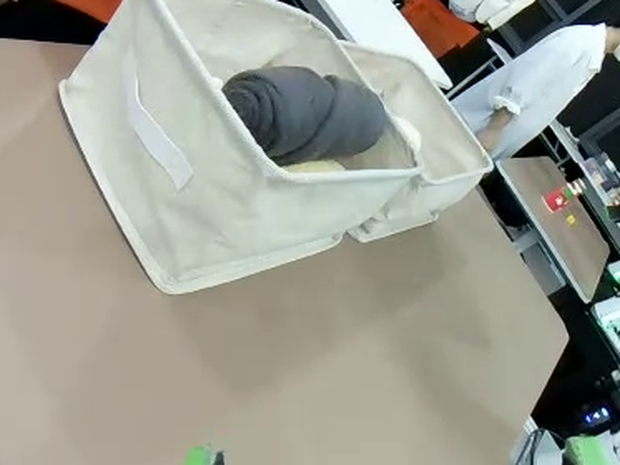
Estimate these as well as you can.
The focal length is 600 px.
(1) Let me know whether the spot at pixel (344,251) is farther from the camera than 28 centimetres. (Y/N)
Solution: Y
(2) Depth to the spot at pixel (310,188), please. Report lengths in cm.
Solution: approximately 42.8 centimetres
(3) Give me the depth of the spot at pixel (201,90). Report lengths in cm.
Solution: approximately 39.7 centimetres
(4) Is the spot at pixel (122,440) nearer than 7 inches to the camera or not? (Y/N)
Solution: N
